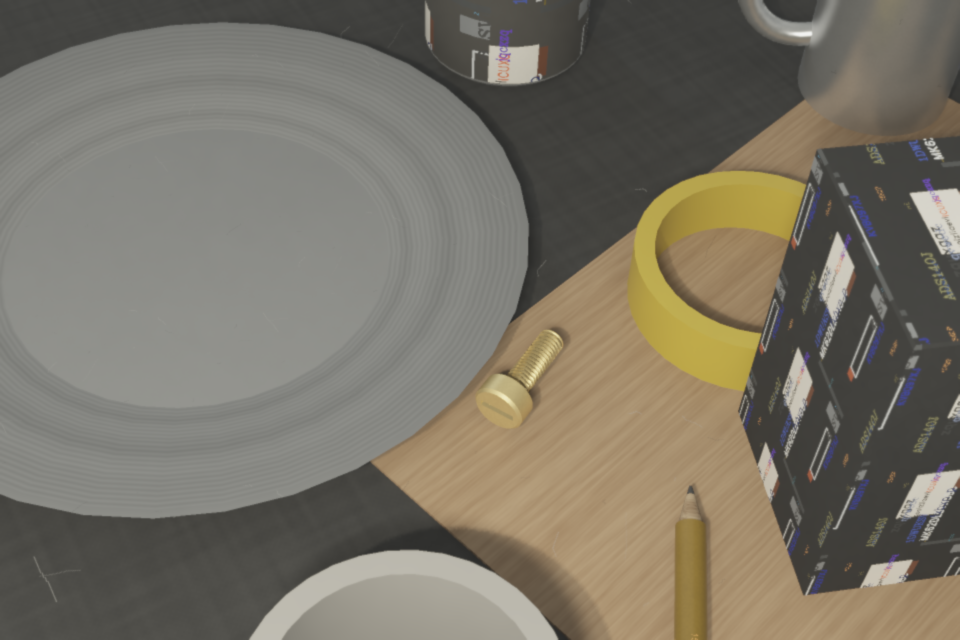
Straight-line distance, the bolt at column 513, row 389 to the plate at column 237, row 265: 4.9 in.
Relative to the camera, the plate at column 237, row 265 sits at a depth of 19.5 in.
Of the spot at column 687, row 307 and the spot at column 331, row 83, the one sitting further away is the spot at column 331, row 83.
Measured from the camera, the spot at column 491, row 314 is 18.3 in away.
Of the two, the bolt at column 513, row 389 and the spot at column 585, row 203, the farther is the spot at column 585, row 203.
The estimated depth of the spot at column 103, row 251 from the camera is 19.6 in.
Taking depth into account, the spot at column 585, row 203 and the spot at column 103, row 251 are 7.6 in apart.
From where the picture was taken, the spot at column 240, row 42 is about 22.2 in away.
